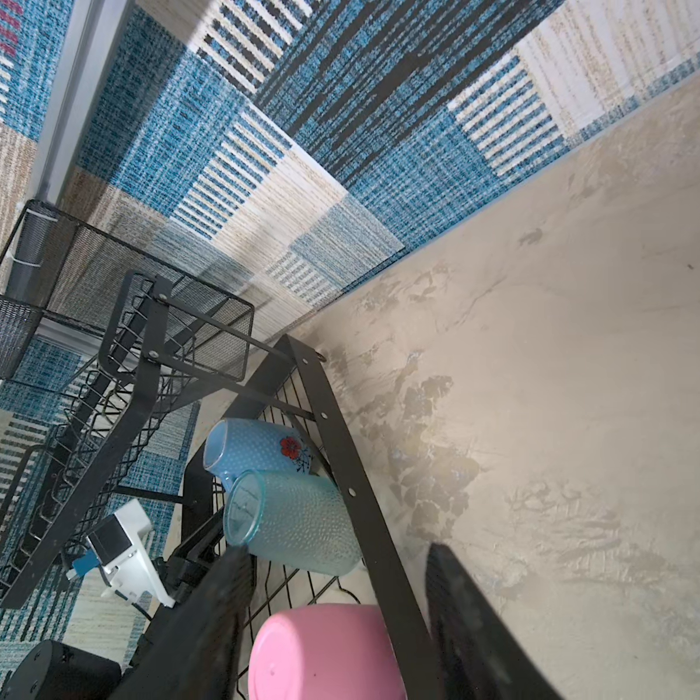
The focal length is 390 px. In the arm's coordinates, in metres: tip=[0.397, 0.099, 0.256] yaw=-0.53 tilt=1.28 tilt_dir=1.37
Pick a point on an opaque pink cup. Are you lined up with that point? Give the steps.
Opaque pink cup: at (321, 654)
Spot straight below the gripper: (650, 637)
Offset right in the image ≈ -0.155 m
Offset up in the image ≈ -0.007 m
Image right, in the arm's axes = (cos(yaw), sin(yaw)) = (cos(-0.53), sin(-0.53)) = (0.863, -0.506)
Image up, in the arm's axes = (-sin(yaw), cos(yaw)) = (0.506, 0.863)
Move = offset right · image right + offset up · image up = -0.155 · (0.863, -0.506) + (-0.007) · (0.506, 0.863) = (-0.137, 0.072) m
New position = tip + move = (0.397, 0.099) + (-0.137, 0.072) = (0.260, 0.171) m
Length of the move = √((-0.137)² + 0.072²) = 0.155 m
Lined up (within 0.02 m)? 0.155 ≥ 0.02, so no
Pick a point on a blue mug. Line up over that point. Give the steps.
Blue mug: at (258, 445)
Spot straight below the gripper: (650, 637)
Offset right in the image ≈ -0.279 m
Offset up in the image ≈ 0.171 m
Image right, in the arm's axes = (cos(yaw), sin(yaw)) = (cos(-0.53), sin(-0.53)) = (0.863, -0.506)
Image up, in the arm's axes = (-sin(yaw), cos(yaw)) = (0.506, 0.863)
Move = offset right · image right + offset up · image up = -0.279 · (0.863, -0.506) + 0.171 · (0.506, 0.863) = (-0.154, 0.289) m
New position = tip + move = (0.397, 0.099) + (-0.154, 0.289) = (0.243, 0.388) m
Length of the move = √((-0.154)² + 0.289²) = 0.327 m
Lined up to begin with (within 0.02 m)? 0.327 ≥ 0.02, so no
